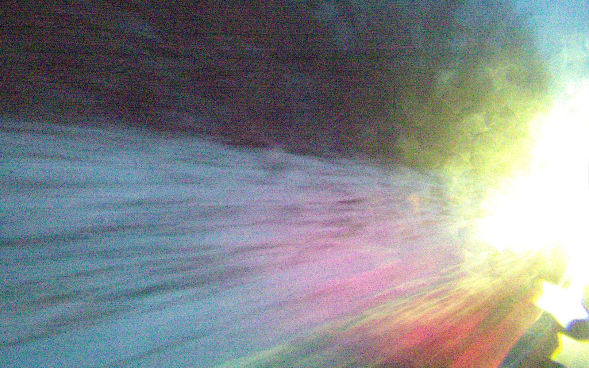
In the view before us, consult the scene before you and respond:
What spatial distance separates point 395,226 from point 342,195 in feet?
4.66

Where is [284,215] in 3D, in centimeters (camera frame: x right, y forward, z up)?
(-11, 522, -58)

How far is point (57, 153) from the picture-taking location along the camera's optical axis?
160 inches

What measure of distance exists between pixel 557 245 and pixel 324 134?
238 inches

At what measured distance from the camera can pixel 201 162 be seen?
5.34 m

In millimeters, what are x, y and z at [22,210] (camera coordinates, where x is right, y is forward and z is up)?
(-2844, 3235, -308)

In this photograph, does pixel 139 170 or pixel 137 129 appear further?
pixel 137 129

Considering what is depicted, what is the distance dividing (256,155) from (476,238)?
5936 mm

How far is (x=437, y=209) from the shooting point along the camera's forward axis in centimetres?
866

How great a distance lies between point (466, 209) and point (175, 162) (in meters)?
8.98

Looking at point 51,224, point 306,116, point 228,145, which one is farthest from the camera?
point 306,116

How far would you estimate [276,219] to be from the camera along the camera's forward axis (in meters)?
5.07

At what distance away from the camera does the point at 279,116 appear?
30.1 ft

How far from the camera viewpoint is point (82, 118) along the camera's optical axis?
15.7 ft

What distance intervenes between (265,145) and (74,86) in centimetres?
373

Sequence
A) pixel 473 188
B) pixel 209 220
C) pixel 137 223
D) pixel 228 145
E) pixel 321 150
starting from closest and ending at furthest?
pixel 137 223
pixel 209 220
pixel 228 145
pixel 321 150
pixel 473 188

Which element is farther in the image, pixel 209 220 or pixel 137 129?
pixel 137 129

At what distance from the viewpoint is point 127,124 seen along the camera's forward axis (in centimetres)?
516

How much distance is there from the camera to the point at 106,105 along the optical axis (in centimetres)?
542

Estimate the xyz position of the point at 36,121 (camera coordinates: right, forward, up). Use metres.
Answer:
(-3.62, 4.35, 0.81)

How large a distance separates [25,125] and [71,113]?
2.31 ft

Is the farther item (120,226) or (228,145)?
(228,145)

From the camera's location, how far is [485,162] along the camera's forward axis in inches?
788
